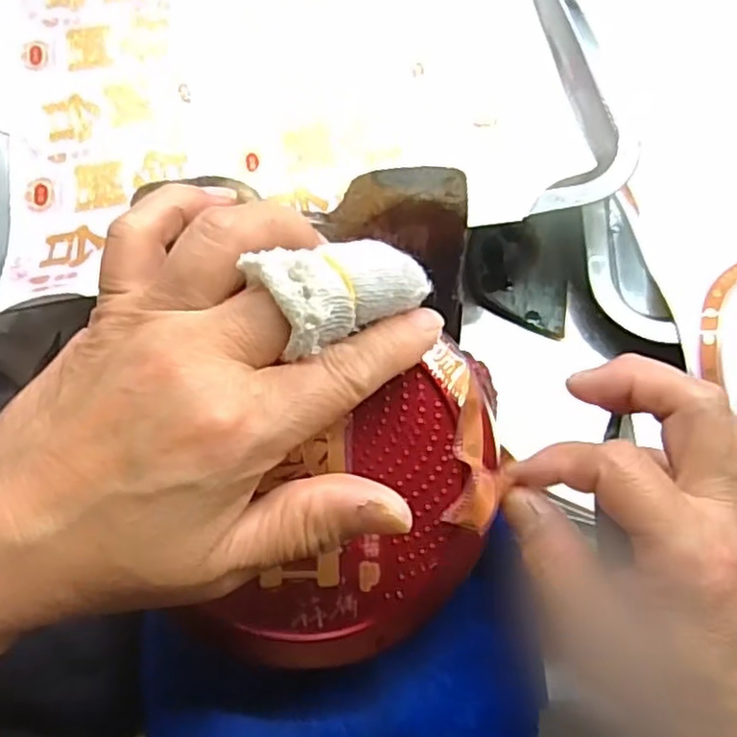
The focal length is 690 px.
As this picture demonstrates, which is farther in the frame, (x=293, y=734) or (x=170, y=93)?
(x=170, y=93)

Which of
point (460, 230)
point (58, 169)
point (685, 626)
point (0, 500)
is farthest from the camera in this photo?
point (58, 169)

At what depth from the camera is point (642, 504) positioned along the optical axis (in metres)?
0.210

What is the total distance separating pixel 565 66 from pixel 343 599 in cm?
29.8

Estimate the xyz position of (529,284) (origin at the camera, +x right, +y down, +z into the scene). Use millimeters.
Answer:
(89, -46, 381)

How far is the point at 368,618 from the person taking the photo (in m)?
0.235

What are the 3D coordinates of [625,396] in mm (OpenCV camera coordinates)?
(89, 10, 239)

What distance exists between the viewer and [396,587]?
235 millimetres

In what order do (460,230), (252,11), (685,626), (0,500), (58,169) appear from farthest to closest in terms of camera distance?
(252,11) → (58,169) → (460,230) → (685,626) → (0,500)

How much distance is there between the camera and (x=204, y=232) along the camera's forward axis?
0.192m

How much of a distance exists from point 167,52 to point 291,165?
0.352 feet

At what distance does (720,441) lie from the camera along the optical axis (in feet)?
0.734

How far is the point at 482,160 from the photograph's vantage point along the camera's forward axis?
1.133 feet

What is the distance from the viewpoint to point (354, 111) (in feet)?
1.189

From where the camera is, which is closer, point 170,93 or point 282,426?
point 282,426

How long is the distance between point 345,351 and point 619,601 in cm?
11.7

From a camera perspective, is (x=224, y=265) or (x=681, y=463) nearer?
(x=224, y=265)

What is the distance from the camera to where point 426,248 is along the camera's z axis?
26.2 cm

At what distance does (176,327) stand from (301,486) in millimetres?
56

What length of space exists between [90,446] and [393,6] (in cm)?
33.2

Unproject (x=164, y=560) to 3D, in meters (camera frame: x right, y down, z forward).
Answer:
(-0.053, 0.050, 0.181)

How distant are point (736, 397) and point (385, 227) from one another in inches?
8.28

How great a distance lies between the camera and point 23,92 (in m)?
0.369
